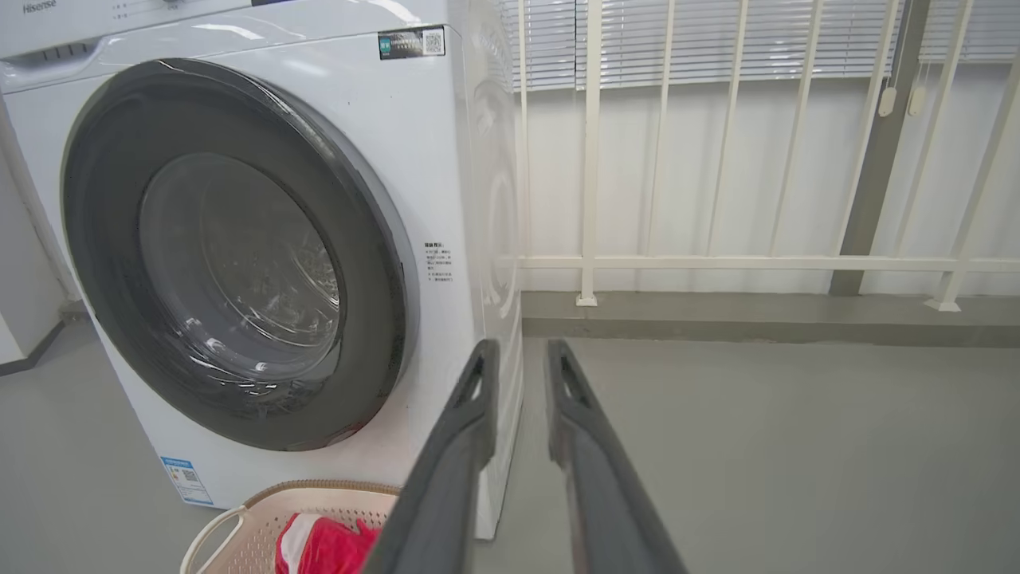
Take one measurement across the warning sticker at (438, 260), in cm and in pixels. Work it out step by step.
Real size ≈ 4.5 cm
Edge pixels: (438, 242), (438, 281)
Apparent size = 281 - 242 = 39 px
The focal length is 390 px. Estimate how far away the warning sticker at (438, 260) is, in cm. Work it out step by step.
Depth = focal length · real size / apparent size = 390 · 4.5 / 39 = 45.0 cm
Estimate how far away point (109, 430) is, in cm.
99.7
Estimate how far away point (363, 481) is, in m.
0.611
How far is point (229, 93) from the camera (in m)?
0.378
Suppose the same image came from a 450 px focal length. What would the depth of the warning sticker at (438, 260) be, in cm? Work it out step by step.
Depth = focal length · real size / apparent size = 450 · 4.5 / 39 = 51.9 cm
